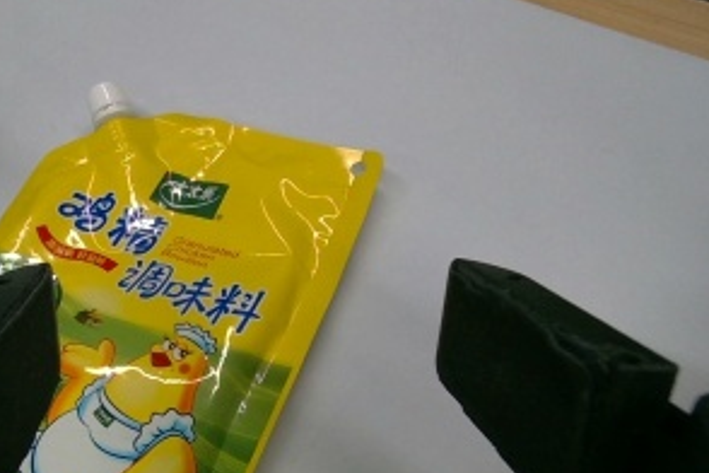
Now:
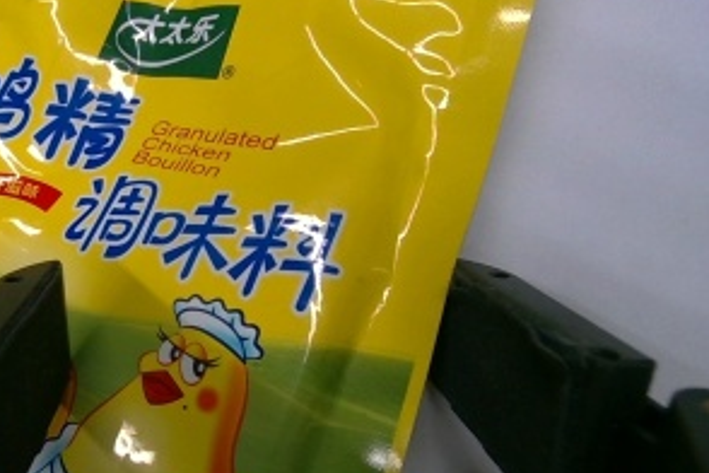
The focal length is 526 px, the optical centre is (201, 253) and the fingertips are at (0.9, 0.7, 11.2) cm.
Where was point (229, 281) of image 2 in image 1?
[205, 317]
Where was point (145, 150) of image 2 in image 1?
[168, 249]
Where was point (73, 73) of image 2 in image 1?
[134, 203]
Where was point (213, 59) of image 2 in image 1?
[212, 209]
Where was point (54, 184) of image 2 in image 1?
[114, 259]
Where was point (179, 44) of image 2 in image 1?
[194, 198]
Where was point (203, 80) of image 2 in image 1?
[205, 219]
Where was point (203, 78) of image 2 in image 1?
[205, 218]
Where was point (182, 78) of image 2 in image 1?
[193, 216]
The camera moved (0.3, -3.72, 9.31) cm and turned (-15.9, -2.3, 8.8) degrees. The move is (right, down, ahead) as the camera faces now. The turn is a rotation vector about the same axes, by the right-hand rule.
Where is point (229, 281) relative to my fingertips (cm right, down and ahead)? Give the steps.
In image 1: (205, 317)
Lens distortion: small
With the camera's turn undone = (205, 317) rotated by (15.9, 2.3, -8.8) degrees = (225, 168)
Parallax in y = 168 - 281 = -113 px
Pixels from centre = 168 - 253 = -85 px
Depth = (focal length * move down - pixels from centre * move ahead) / parallax = (526 * (-3.72) - (-85) * 9.31) / (-113) = (-1956.72 - (-791.35)) / (-113) = -1165.37 / (-113) = 10.3 cm
Right of the camera = (x - centre x) * depth / focal length = (229 - 201) * 10.3 / 526 = 0.5 cm
Down from the camera = (y - centre y) * depth / focal length = (281 - 253) * 10.3 / 526 = 0.5 cm
From the fingertips = (right, down, depth) - fingertips = (0.5, 0.5, 10.3) - (0.9, 0.7, 11.2) = (-0.4, -0.2, -0.9) cm
Between the fingers? yes
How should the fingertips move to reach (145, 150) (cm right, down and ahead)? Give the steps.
In image 1: (168, 249)
Lens distortion: small
With the camera's turn undone = (168, 249) rotated by (15.9, 2.3, -8.8) degrees = (177, 103)
Parallax in y = 103 - 150 = -47 px
Pixels from centre = 103 - 253 = -150 px
Depth = (focal length * move down - pixels from centre * move ahead) / parallax = (526 * (-3.72) - (-150) * 9.31) / (-47) = (-1956.72 - (-1396.5)) / (-47) = -560.22 / (-47) = 11.9 cm
Right of the camera = (x - centre x) * depth / focal length = (145 - 201) * 11.9 / 526 = -1.3 cm
Down from the camera = (y - centre y) * depth / focal length = (150 - 253) * 11.9 / 526 = -2.3 cm
From the fingertips = (right, down, depth) - fingertips = (-1.3, -2.3, 11.9) - (0.9, 0.7, 11.2) = (-2.2, -3.0, 0.7) cm
Between the fingers? no
